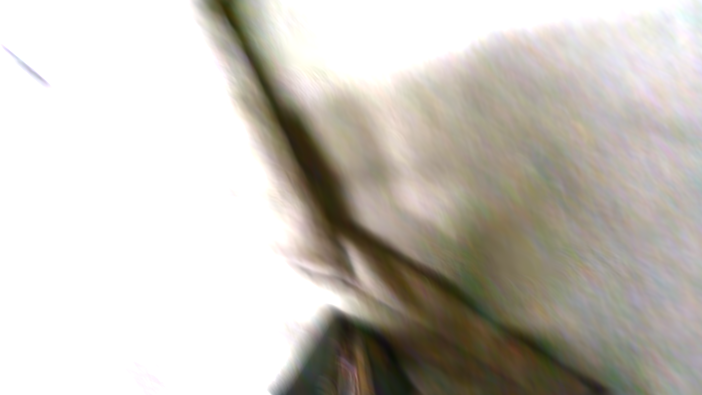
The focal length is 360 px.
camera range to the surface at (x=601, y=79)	6.9 cm.
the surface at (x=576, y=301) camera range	7.6 cm.
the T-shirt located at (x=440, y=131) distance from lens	8.0 cm.
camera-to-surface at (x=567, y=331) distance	7.7 cm.
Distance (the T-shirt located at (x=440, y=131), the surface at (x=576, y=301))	4.7 cm.
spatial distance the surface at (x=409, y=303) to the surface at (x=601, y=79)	6.1 cm.
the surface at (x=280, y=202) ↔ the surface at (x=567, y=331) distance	7.1 cm.
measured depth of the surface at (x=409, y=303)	8.3 cm.
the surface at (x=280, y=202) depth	8.7 cm.
